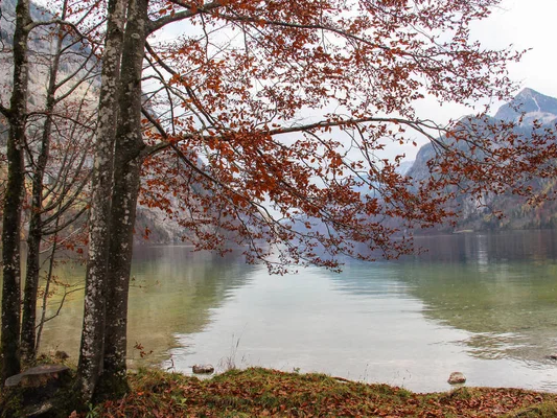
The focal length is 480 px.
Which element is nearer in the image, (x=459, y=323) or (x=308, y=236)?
(x=308, y=236)

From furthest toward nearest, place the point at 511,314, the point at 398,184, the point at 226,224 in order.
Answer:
the point at 511,314 > the point at 226,224 > the point at 398,184

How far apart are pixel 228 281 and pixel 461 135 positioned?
45.6 m

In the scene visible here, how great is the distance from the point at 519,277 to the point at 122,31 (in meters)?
47.0

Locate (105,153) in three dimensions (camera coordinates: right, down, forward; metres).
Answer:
(-2.34, -0.76, 6.52)

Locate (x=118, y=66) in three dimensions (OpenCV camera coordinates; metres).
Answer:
(-2.22, -1.99, 6.71)

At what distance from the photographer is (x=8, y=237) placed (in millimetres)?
8366

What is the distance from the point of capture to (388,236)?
8.48 meters

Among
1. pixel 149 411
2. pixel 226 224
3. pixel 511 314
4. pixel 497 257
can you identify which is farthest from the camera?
pixel 497 257

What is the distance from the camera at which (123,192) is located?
7002mm

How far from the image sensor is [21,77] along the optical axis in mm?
8558

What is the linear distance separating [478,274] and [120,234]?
4881cm

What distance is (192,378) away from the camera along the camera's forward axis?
9684 mm

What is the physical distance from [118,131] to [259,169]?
2349 mm

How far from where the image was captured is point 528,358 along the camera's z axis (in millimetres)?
18579

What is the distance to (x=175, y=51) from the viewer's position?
27.4ft

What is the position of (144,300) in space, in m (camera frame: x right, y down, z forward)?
(-10.12, 6.92, 36.45)

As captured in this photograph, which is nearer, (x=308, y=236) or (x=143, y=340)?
(x=308, y=236)

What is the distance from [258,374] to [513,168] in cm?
721

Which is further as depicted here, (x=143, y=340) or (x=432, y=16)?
(x=143, y=340)

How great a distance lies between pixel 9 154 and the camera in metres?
8.46

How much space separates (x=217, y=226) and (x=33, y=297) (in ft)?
15.2

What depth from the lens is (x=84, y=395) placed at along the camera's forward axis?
6.48 metres
